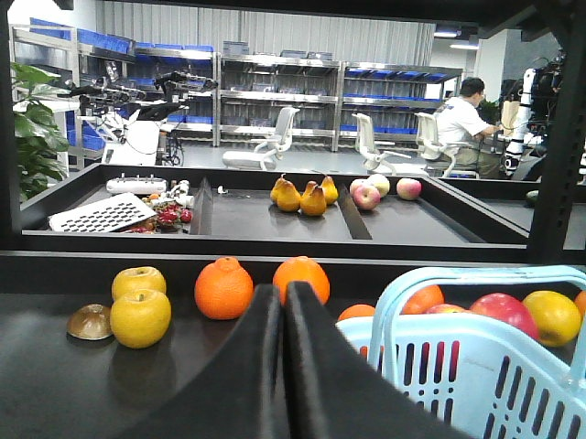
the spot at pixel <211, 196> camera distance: 1.406 m
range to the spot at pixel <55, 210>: 1.135 m
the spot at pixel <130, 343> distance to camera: 0.605 m
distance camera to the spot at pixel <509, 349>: 0.427 m
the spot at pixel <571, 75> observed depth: 0.795 m
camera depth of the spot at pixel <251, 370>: 0.077 m
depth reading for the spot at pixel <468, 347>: 0.450 m
